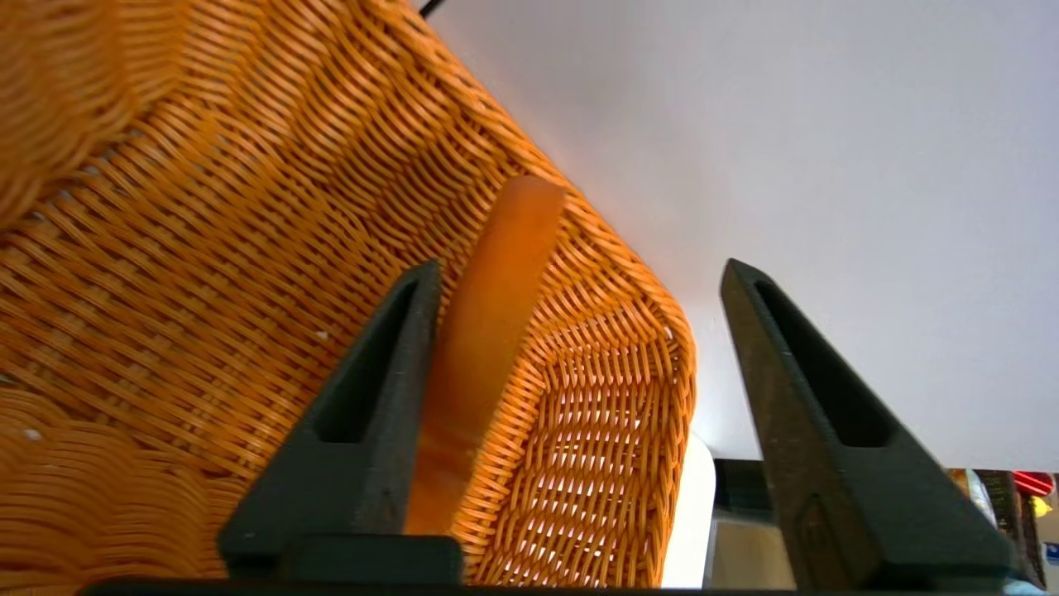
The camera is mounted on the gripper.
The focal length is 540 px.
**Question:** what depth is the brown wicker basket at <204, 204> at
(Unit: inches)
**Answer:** About 8.1 inches from the camera.

